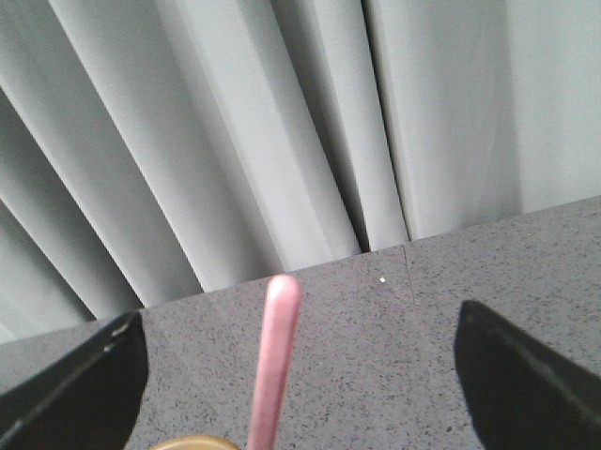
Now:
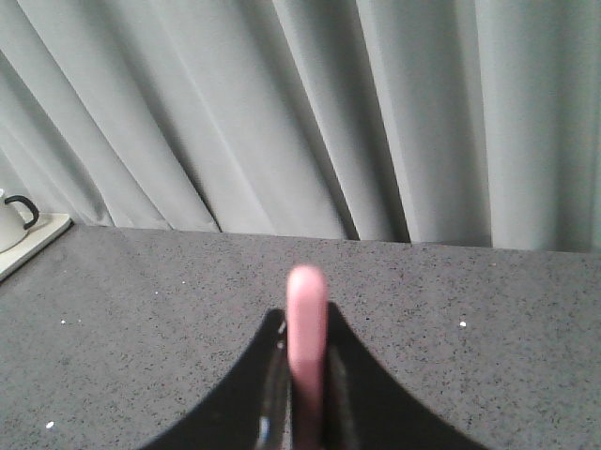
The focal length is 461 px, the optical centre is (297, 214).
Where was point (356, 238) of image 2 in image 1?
[95, 319]
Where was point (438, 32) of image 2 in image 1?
[94, 126]
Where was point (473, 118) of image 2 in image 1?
[149, 190]
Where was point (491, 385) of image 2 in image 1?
[171, 409]
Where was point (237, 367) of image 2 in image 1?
on the gripper
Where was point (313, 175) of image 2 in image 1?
[32, 268]
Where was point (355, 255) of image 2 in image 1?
[87, 334]
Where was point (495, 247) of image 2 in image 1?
[201, 294]
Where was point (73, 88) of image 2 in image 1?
out of view
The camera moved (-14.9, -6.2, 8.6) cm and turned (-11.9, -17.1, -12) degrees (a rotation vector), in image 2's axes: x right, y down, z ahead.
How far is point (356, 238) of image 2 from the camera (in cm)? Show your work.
In image 1: (95, 319)
Lens distortion: small
Corrected for the turn = (95, 319) rotated by (11.9, 17.1, 12) degrees = (240, 191)
Disparity in x = 240 - 356 = -116 px
Pixels from centre = 240 - 297 = -57 px
Depth = (focal length * move right - pixels from centre * move ahead) / disparity = (461 * (-14.9) - (-57) * 8.6) / (-116) = (-6868.9 - (-490.2)) / (-116) = -6378.7 / (-116) = 55.0 cm
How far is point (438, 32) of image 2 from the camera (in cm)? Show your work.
In image 1: (94, 126)
Lens distortion: small
Corrected for the turn = (94, 126) rotated by (11.9, 17.1, 12) degrees = (266, 5)
Disparity in x = 266 - 438 = -172 px
Pixels from centre = 266 - 297 = -31 px
Depth = (focal length * move right - pixels from centre * move ahead) / disparity = (461 * (-14.9) - (-31) * 8.6) / (-172) = (-6868.9 - (-266.6)) / (-172) = -6602.3 / (-172) = 38.4 cm
